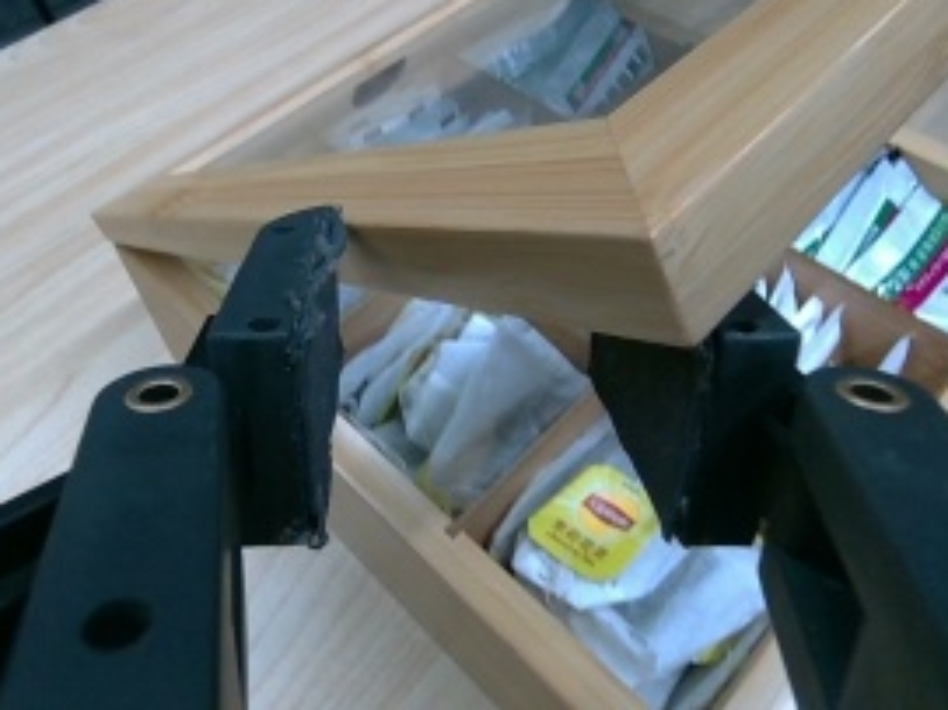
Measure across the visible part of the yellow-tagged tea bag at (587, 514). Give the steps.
True size ≈ 2.5 cm
Edge pixels: (563, 490), (630, 557)
Apparent size = √((630 - 563)² + (557 - 490)²) = 95 px
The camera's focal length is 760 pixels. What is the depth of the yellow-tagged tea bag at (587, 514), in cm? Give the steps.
Depth = focal length × true size / apparent size = 760 × 2.5 / 95 = 20.0 cm
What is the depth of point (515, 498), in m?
0.206
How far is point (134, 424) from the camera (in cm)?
7.0
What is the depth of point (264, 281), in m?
0.091
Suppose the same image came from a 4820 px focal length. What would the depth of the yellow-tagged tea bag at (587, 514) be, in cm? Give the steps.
Depth = focal length × true size / apparent size = 4820 × 2.5 / 95 = 126.8 cm
